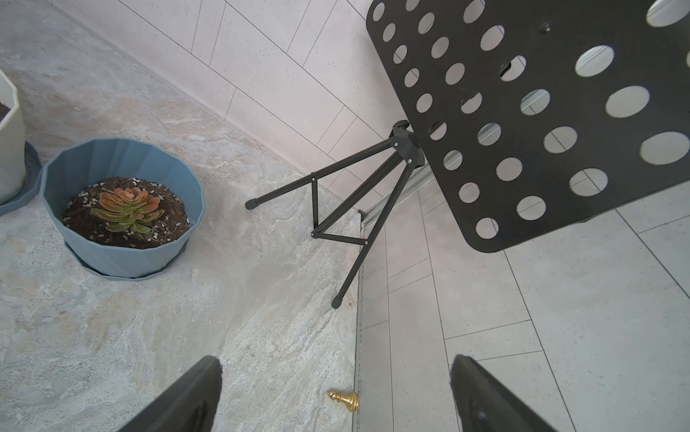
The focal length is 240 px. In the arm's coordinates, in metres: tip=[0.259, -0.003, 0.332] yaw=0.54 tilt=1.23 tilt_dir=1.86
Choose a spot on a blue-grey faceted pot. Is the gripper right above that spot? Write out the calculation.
Blue-grey faceted pot: pixel (99, 159)
Going straight down, the gripper lands at: (183, 418)
Error right in the picture ≈ -0.192 m
Error up in the picture ≈ 0.218 m
Picture right, in the arm's axes = (cos(yaw), sin(yaw)) = (cos(0.54), sin(0.54)) = (0.858, 0.514)
Picture up, in the arm's axes = (-sin(yaw), cos(yaw)) = (-0.514, 0.858)
Move = error right * picture right + error up * picture up = -0.192 * (0.858, 0.514) + 0.218 * (-0.514, 0.858) = (-0.277, 0.088) m
New position = tip + move = (0.259, -0.003) + (-0.277, 0.088) = (-0.018, 0.085) m
Distance to move = sqrt((-0.277)^2 + 0.088^2) = 0.291 m
Lined up (within 0.02 m)? 0.291 >= 0.02, so no
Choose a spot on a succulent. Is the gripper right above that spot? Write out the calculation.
Succulent: pixel (130, 204)
Going straight down, the gripper lands at: (183, 418)
Error right in the picture ≈ -0.144 m
Error up in the picture ≈ 0.183 m
Picture right, in the arm's axes = (cos(yaw), sin(yaw)) = (cos(0.54), sin(0.54)) = (0.858, 0.514)
Picture up, in the arm's axes = (-sin(yaw), cos(yaw)) = (-0.514, 0.858)
Move = error right * picture right + error up * picture up = -0.144 * (0.858, 0.514) + 0.183 * (-0.514, 0.858) = (-0.218, 0.083) m
New position = tip + move = (0.259, -0.003) + (-0.218, 0.083) = (0.041, 0.080) m
Distance to move = sqrt((-0.218)^2 + 0.083^2) = 0.233 m
Lined up (within 0.02 m)? 0.233 >= 0.02, so no
